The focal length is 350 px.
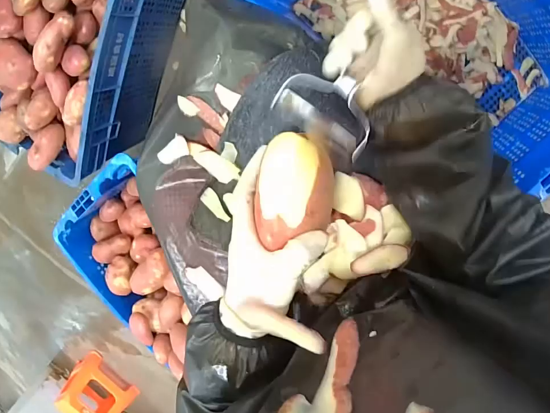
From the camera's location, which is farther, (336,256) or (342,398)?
(336,256)

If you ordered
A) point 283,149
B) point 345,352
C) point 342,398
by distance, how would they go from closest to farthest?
point 342,398, point 345,352, point 283,149

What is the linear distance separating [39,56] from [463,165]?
67.7 centimetres

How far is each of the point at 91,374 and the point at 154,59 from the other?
152.9cm

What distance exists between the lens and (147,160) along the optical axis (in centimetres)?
41.8

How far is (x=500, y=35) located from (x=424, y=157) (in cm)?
55.5

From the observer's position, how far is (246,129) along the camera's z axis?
333 mm

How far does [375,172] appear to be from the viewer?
0.33 meters

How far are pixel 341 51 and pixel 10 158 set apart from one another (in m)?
1.35

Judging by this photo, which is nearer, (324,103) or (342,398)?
(342,398)

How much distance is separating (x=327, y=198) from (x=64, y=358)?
83.31 inches

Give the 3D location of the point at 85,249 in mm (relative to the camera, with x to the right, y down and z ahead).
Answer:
(-476, 108, 782)

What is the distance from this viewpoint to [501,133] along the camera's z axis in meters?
0.61

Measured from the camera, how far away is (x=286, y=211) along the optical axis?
281 mm

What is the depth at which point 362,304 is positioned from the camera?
0.31 metres

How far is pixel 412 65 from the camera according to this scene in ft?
0.86

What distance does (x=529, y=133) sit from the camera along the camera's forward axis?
20.45 inches

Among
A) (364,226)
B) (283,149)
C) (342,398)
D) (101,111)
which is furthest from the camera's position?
(101,111)

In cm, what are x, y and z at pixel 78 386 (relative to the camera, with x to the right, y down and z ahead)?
(-103.0, 92.8, 143.9)

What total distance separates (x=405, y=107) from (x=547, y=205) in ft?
2.33

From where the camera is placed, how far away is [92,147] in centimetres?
66.3

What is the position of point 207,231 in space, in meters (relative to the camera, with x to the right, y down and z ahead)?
(-0.082, 0.031, 0.425)
